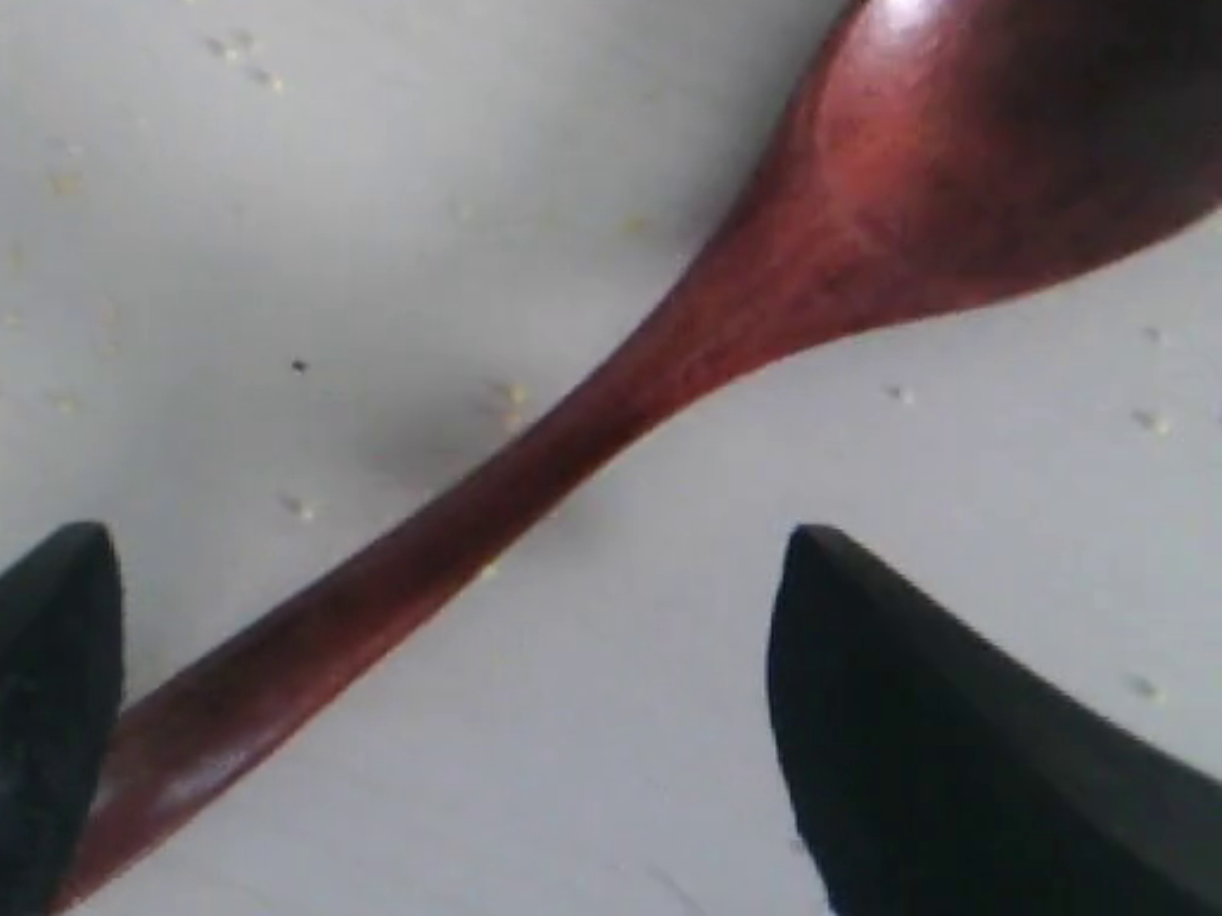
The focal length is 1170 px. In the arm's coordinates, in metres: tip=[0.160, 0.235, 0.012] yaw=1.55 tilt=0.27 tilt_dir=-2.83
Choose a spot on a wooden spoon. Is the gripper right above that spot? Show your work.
Wooden spoon: pixel (1002, 122)
Where the gripper would land: (460, 571)
Offset right in the image ≈ 0.055 m
Offset up in the image ≈ 0.050 m
Image right, in the arm's axes = (cos(yaw), sin(yaw)) = (cos(1.55), sin(1.55)) = (0.021, 1.000)
Image up, in the arm's axes = (-sin(yaw), cos(yaw)) = (-1.000, 0.021)
Move = offset right × image right + offset up × image up = 0.055 × (0.021, 1.000) + 0.050 × (-1.000, 0.021) = (-0.049, 0.056) m
Target = tip + move = (0.160, 0.235) + (-0.049, 0.056) = (0.111, 0.291) m
Length of the move = √((-0.049)² + 0.056²) = 0.074 m
Lined up (within 0.02 m)? 0.074 ≥ 0.02, so no
